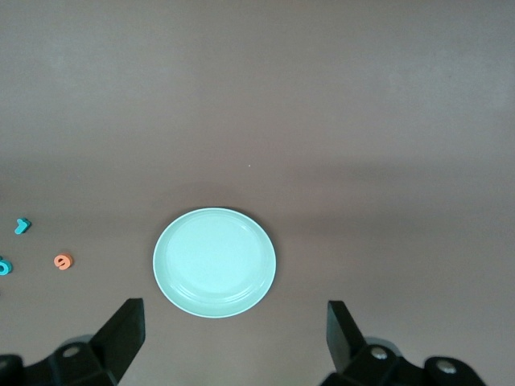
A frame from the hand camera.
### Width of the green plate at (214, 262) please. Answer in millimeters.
The width across the green plate at (214, 262) works out to 197 mm.

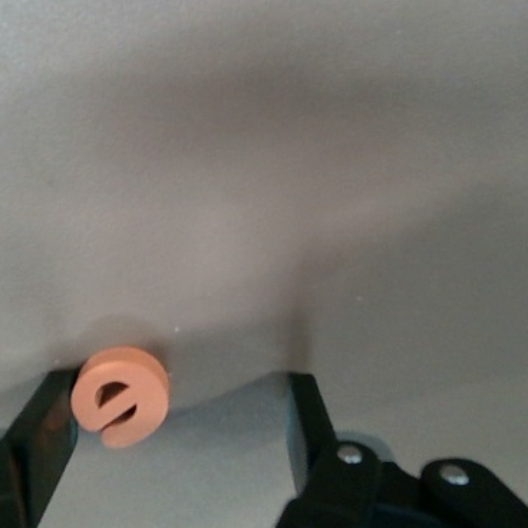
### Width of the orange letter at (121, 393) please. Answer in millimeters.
The width across the orange letter at (121, 393) works out to 25 mm.

